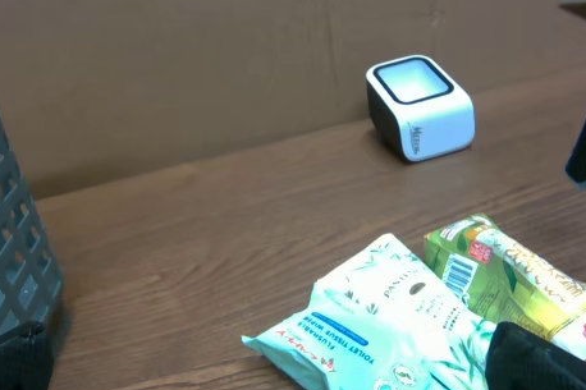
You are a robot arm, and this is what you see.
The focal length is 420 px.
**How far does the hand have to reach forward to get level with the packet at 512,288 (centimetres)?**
12.9 cm more.

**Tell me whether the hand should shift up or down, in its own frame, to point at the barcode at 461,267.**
Shift down.

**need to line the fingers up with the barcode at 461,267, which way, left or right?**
Pretty sure it's right.

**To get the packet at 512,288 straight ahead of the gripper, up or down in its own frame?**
It's down in the gripper's frame.

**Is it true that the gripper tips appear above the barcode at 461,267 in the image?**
No.

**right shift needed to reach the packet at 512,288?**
Yes.

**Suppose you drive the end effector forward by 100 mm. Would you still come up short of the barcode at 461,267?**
Yes.

